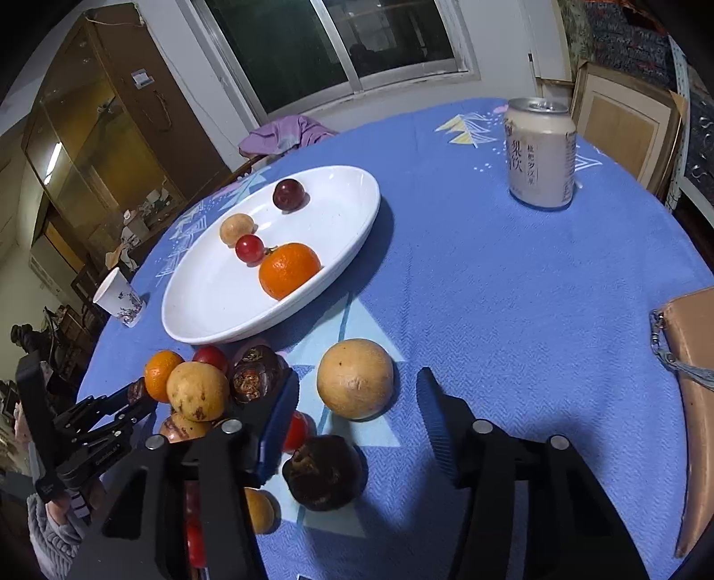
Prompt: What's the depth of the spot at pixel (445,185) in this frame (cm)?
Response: Depth: 25.5 cm.

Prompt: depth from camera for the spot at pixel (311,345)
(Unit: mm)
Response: Depth: 188 mm.

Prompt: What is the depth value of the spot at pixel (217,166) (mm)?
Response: 1209 mm or so.

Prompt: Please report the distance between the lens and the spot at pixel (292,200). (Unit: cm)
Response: Approximately 30.1 cm.

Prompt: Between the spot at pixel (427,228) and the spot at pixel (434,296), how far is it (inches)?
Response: approx 3.0 in

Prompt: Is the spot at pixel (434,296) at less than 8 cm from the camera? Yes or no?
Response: No

